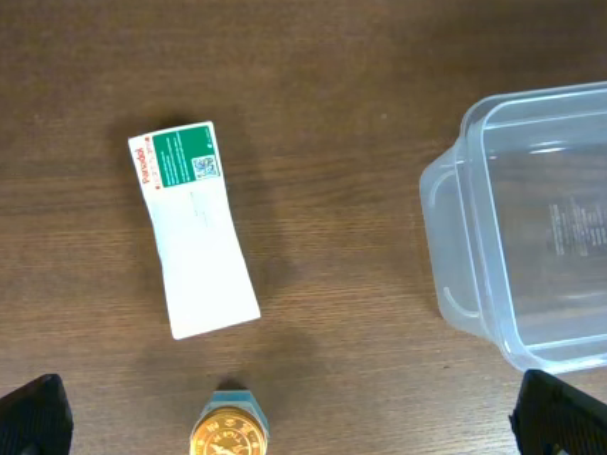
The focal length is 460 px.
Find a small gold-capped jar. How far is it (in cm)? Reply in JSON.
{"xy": [228, 451], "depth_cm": 23.2}
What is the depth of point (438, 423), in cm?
29.9
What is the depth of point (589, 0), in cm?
34.3
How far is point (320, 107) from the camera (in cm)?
31.4
